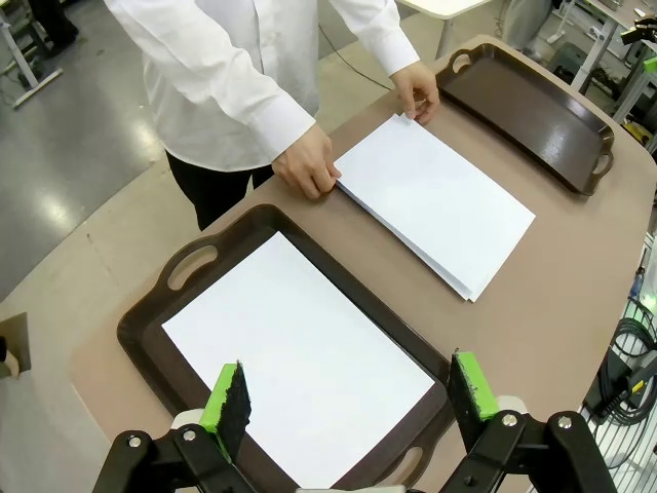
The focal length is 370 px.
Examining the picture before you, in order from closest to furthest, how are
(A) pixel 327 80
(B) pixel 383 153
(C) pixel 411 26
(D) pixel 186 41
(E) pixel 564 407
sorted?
(D) pixel 186 41 < (E) pixel 564 407 < (B) pixel 383 153 < (A) pixel 327 80 < (C) pixel 411 26

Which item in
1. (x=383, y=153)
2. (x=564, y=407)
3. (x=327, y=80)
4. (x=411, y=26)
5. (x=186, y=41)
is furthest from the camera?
(x=411, y=26)

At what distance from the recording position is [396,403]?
1.429 ft

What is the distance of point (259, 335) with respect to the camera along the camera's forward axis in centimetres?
46.2

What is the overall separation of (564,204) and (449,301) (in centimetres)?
31.7

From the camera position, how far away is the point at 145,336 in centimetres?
45.1

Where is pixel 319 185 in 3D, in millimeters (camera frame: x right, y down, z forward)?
(-19, -111, 514)

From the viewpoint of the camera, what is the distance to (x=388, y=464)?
0.404 m

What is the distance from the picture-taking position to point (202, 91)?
0.427m

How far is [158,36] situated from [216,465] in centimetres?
48.5

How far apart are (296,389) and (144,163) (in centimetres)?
154.0

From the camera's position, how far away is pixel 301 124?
0.457 metres

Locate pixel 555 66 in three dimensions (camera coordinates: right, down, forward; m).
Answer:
(1.333, -1.184, 1.712)

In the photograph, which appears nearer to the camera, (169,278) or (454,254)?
(169,278)

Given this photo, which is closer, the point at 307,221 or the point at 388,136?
the point at 307,221

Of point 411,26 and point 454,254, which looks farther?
point 411,26

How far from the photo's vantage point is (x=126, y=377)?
42.8cm

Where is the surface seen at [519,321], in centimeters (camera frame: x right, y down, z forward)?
(27.1, 8.5, 48.8)

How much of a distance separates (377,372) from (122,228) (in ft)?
4.581

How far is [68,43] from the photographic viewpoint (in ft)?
6.541

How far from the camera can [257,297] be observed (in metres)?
0.483

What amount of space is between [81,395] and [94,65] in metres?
2.530

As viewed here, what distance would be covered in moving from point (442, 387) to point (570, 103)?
0.709 m
